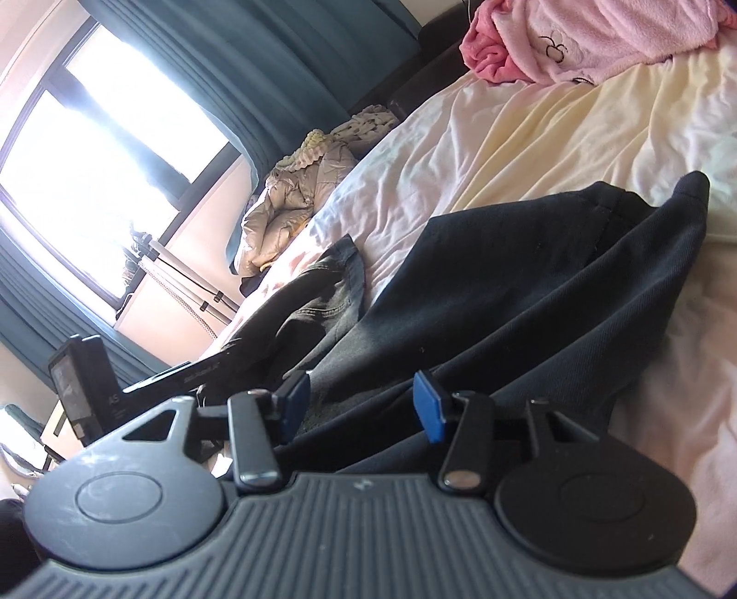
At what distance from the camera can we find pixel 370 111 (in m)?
1.44

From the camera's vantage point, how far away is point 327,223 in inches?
22.16

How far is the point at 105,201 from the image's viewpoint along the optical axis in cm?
153.1

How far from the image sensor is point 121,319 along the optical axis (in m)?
1.64

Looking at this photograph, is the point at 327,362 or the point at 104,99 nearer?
the point at 327,362

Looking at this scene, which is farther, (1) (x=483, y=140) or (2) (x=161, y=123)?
(2) (x=161, y=123)

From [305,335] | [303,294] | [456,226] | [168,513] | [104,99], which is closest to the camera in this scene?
[168,513]

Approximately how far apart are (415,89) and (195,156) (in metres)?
1.26

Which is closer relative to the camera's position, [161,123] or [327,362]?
[327,362]

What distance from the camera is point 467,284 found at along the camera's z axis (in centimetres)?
25.5

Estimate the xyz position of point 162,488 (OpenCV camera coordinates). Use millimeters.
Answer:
(-36, 35, 47)

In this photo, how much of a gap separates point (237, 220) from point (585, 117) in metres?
1.53

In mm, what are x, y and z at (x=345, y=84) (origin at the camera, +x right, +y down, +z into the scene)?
(-81, -1059, 1485)

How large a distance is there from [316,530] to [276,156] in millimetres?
1657

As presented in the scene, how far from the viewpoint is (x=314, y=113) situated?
1.49m

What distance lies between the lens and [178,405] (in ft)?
0.27

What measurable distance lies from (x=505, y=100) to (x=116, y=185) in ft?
6.47

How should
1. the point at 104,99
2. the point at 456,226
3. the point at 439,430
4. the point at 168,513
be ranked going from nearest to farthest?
the point at 168,513 < the point at 439,430 < the point at 456,226 < the point at 104,99

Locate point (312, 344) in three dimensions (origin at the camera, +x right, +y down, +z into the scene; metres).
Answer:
(-0.053, 0.052, 0.371)

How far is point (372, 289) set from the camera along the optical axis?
0.37 metres

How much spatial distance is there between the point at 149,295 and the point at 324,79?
1.45m

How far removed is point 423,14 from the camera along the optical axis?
134.4cm

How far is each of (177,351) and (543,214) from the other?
201.1 centimetres
